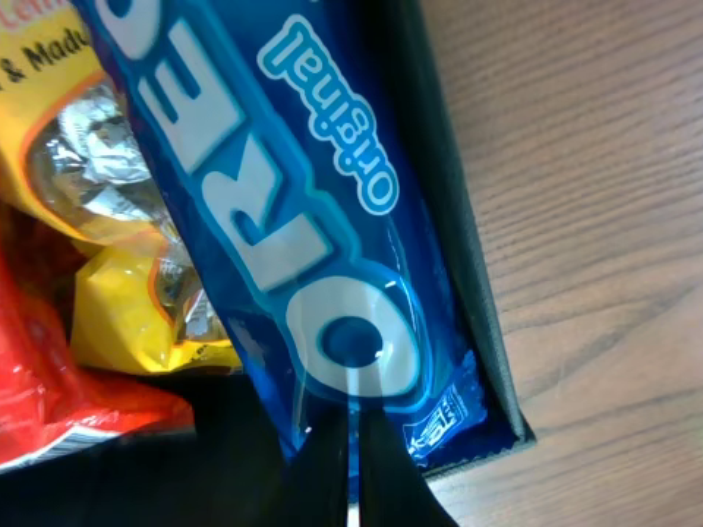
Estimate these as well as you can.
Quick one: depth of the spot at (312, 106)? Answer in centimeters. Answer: Depth: 7.7 centimeters.
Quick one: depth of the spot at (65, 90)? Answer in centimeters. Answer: Depth: 9.7 centimeters.
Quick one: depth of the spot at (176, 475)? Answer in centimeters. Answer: Depth: 13.2 centimeters.
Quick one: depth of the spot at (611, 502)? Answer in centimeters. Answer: Depth: 25.8 centimeters.
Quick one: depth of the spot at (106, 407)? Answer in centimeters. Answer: Depth: 11.5 centimeters.
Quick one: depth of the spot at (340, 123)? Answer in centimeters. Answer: Depth: 7.8 centimeters.
